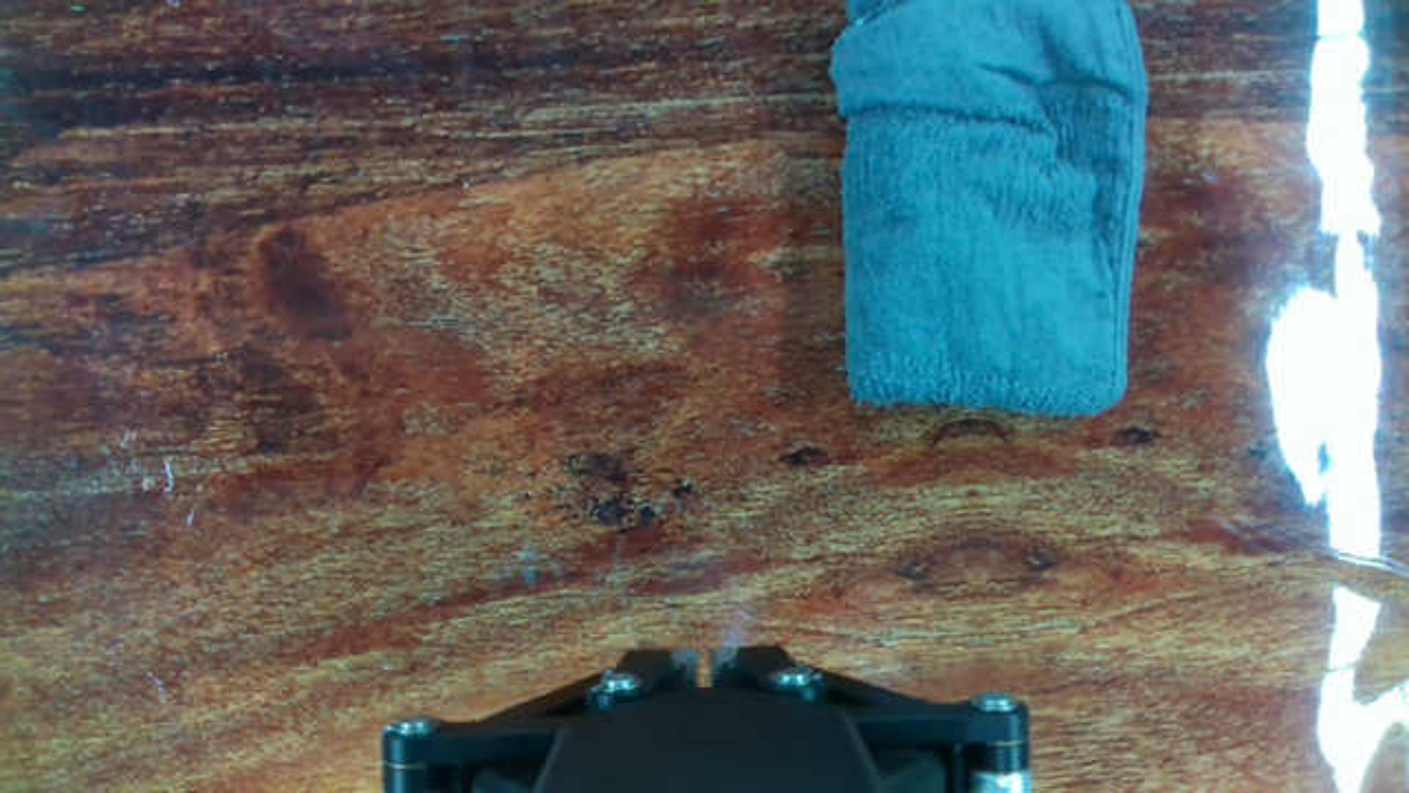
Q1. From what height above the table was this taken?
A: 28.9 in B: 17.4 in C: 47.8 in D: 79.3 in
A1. B: 17.4 in

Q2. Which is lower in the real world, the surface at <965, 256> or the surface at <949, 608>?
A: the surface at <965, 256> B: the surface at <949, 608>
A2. B: the surface at <949, 608>

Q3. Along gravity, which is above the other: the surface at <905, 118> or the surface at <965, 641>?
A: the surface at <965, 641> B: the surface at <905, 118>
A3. B: the surface at <905, 118>

